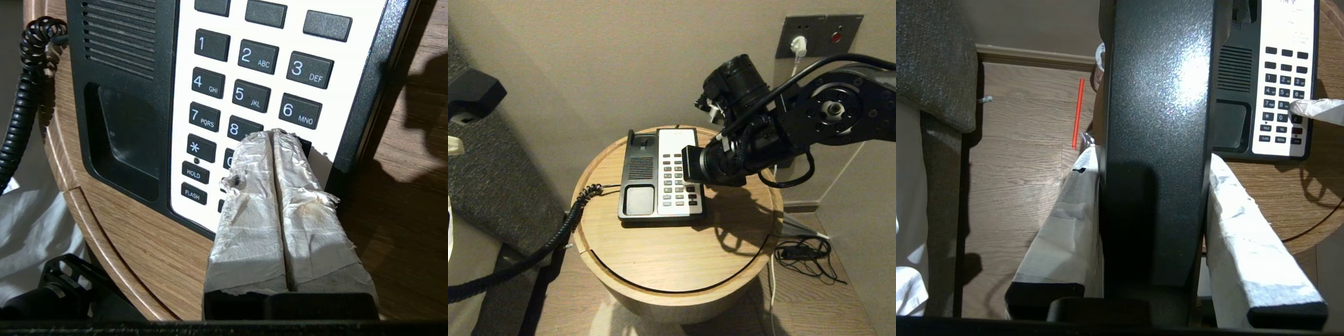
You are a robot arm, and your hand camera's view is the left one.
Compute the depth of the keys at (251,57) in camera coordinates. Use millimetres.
Around 119 mm
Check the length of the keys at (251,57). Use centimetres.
Around 1.5 cm
